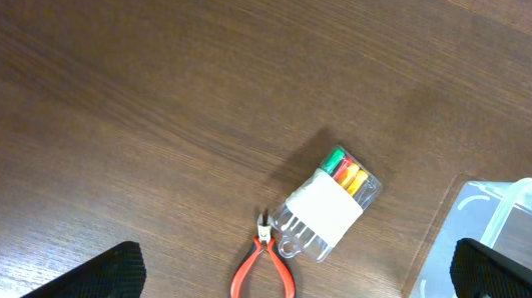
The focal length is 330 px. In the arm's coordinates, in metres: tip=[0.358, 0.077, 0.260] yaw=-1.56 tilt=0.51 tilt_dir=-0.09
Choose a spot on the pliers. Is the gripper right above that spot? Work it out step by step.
Pliers: at (262, 238)
Going straight down, the gripper lands at: (286, 184)
Offset right in the image ≈ -0.025 m
Offset up in the image ≈ -0.058 m
Image right, in the arm's axes = (cos(yaw), sin(yaw)) = (cos(-1.56), sin(-1.56)) = (0.011, -1.000)
Image up, in the arm's axes = (-sin(yaw), cos(yaw)) = (1.000, 0.011)
Move = offset right × image right + offset up × image up = -0.025 × (0.011, -1.000) + (-0.058) × (1.000, 0.011) = (-0.058, 0.024) m
Goal = tip + move = (0.358, 0.077) + (-0.058, 0.024) = (0.300, 0.101) m
Length of the move = √((-0.058)² + 0.024²) = 0.063 m
Lined up (within 0.02 m)? 0.063 ≥ 0.02, so no
